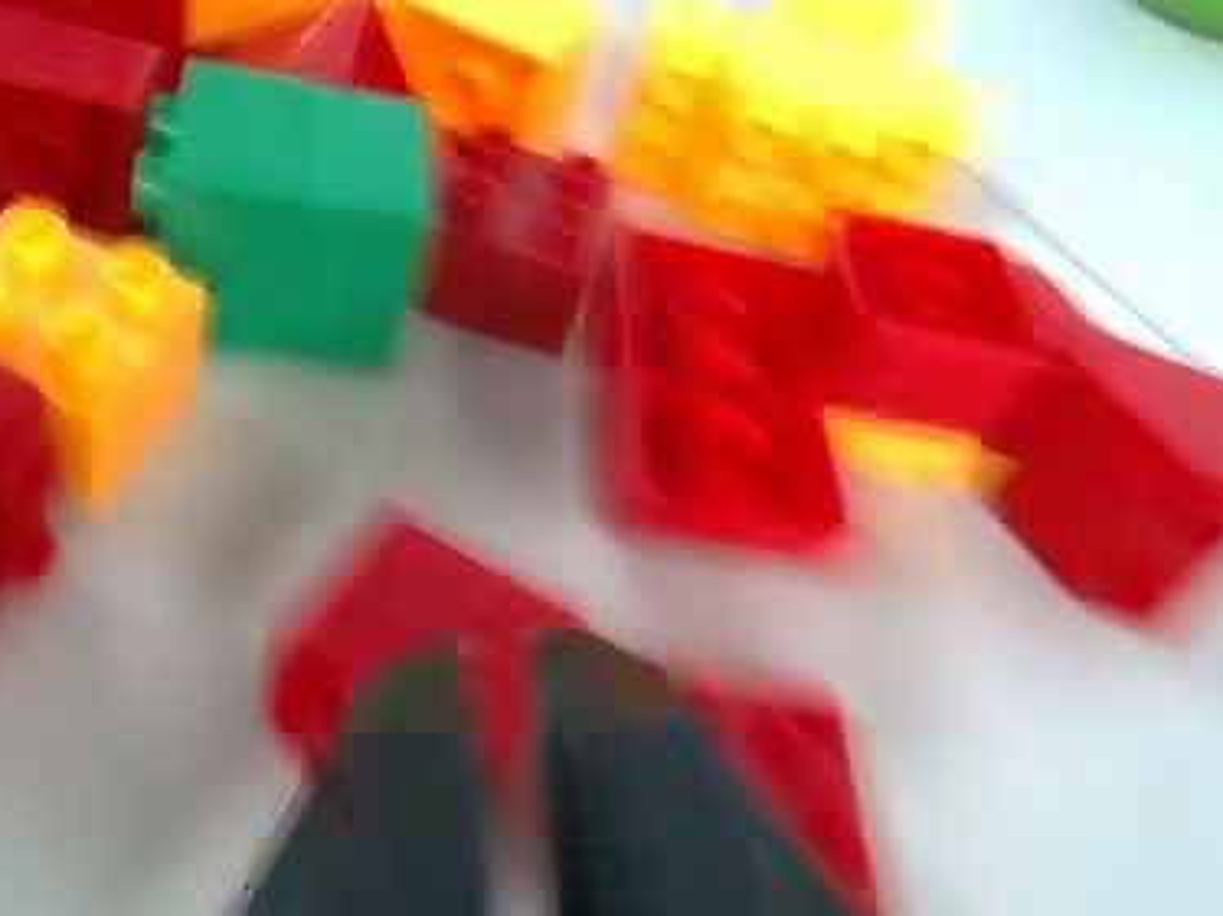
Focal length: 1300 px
| width across the green block at (x=286, y=191) (millimetres) | 41 |
| the green block at (x=286, y=191) depth from viewpoint (millimetres) | 177 |
